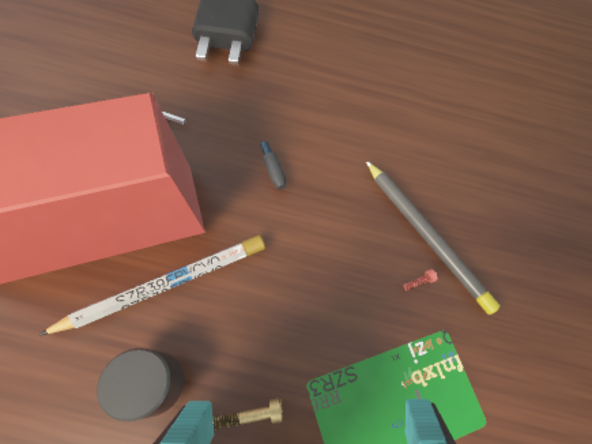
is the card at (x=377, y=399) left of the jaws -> no
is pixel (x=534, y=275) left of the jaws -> no
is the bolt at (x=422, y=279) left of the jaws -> no
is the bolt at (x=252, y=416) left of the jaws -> yes
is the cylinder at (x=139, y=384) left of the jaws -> yes
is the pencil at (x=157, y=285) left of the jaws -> yes
